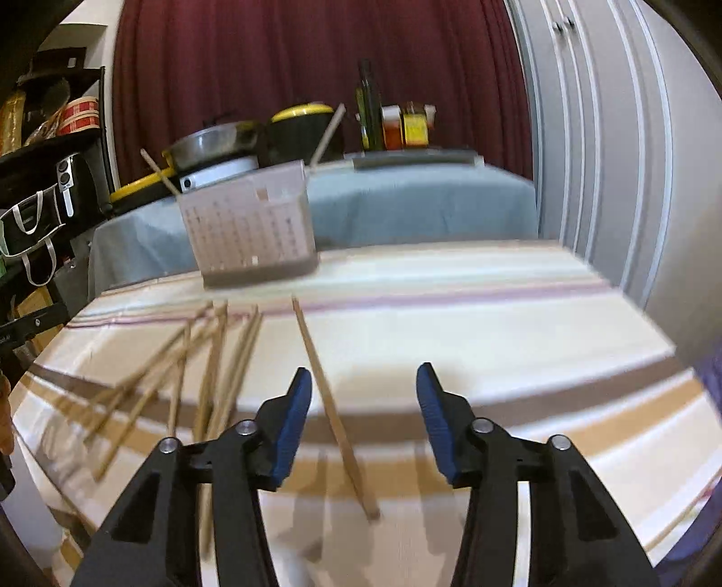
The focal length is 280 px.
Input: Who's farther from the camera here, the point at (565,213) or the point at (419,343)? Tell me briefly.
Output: The point at (565,213), by depth.
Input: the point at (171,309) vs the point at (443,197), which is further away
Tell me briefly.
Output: I think the point at (443,197).
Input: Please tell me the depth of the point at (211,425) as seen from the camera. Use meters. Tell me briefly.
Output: I'd estimate 0.160 m.
